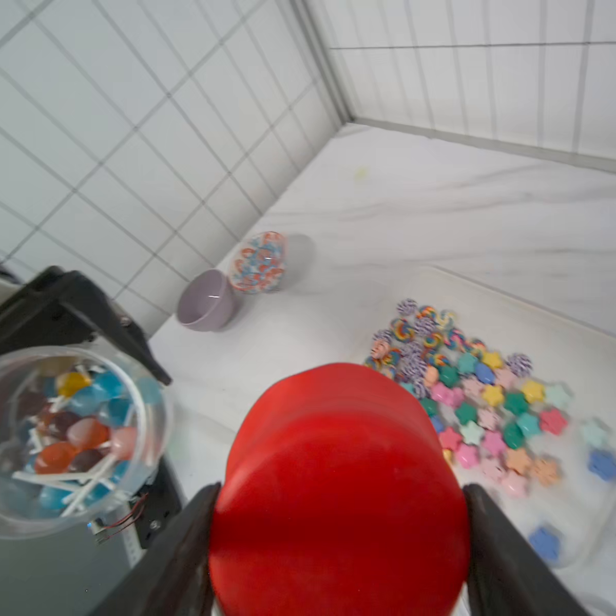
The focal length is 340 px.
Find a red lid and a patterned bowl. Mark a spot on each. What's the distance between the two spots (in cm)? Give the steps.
Red lid: pixel (339, 529), depth ~ 7.3 cm
Patterned bowl: pixel (256, 272), depth ~ 66.5 cm
Offset in the image plane ~ 19.3 cm
Depth offset = 66.5 - 7.3 = 59.2 cm
Straight-line distance = sqrt(offset in the image plane**2 + depth offset**2) = sqrt(19.3**2 + 59.2**2) = 62.3 cm
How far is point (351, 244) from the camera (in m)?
0.614
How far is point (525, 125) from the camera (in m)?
0.531
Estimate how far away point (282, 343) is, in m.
0.568
